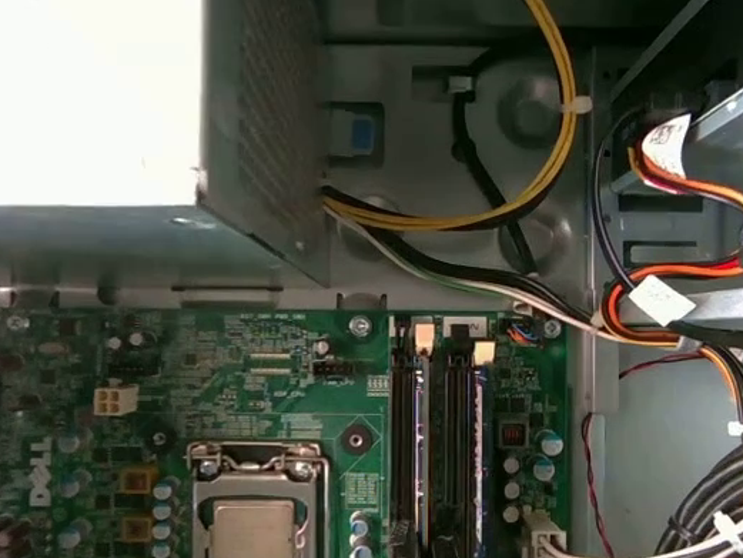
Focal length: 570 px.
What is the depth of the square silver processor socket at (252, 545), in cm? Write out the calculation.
Physical size ≈ 3.2 cm
Endpoints: (210, 545), (295, 545)
Apparent size = 295 − 210 = 85 px
Depth = focal length × physical size ÷ apparent size = 570 × 3.2 ÷ 85 = 21.5 cm
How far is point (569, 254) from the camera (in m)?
0.226
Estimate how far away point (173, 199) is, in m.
0.074
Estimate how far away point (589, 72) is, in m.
0.221
